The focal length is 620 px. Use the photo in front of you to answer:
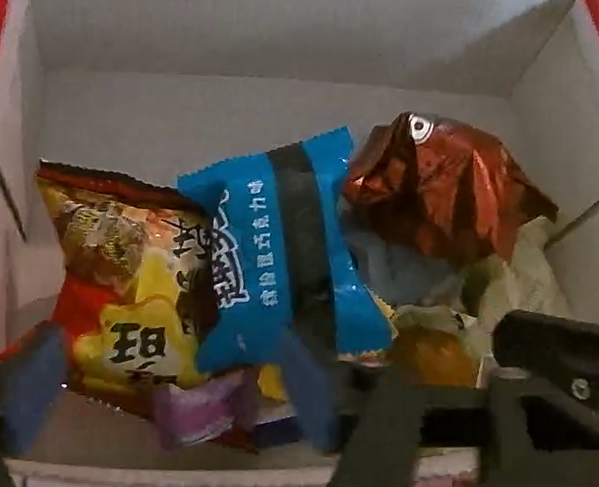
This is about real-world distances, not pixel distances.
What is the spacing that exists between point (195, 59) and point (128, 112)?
4.4 centimetres

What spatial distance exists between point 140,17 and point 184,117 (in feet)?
0.188

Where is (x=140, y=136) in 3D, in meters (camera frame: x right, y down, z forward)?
(-0.078, -0.053, 0.297)

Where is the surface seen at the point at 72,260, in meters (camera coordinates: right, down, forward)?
(-0.084, 0.007, 0.221)

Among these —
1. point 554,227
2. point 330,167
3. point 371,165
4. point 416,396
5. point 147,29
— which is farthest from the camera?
point 554,227

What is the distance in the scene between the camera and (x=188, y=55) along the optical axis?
0.301 metres

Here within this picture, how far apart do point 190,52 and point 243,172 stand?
4.43 inches

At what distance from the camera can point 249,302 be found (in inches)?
8.07

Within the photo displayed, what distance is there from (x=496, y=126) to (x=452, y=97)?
32 mm

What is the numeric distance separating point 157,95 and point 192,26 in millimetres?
43

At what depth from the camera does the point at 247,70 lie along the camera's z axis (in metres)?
0.318

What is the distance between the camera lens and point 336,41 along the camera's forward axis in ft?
1.002

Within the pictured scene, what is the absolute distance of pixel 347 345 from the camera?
217mm

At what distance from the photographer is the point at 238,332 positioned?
0.208 m

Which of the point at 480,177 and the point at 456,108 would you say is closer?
the point at 480,177

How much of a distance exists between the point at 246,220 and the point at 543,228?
16.1cm

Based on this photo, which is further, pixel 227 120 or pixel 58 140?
pixel 227 120

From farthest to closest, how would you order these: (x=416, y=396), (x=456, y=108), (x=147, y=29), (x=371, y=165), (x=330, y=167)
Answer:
(x=456, y=108), (x=147, y=29), (x=371, y=165), (x=330, y=167), (x=416, y=396)

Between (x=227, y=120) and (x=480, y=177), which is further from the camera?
(x=227, y=120)

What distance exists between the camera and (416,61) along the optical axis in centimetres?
32.7

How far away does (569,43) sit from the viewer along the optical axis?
0.292 metres

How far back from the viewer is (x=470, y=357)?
10.35 inches

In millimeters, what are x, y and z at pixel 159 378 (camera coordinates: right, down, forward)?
(-48, 48, 214)
